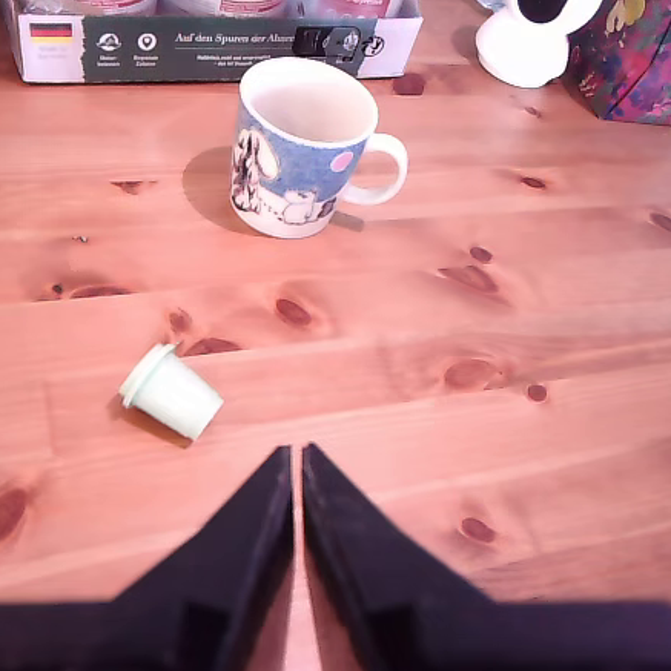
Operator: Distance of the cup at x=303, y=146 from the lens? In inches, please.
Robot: 15.0 in
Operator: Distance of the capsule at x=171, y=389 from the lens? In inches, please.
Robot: 13.0 in
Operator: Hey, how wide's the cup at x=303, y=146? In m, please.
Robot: 0.102 m
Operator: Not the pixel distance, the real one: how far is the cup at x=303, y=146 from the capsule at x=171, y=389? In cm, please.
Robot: 15.2 cm
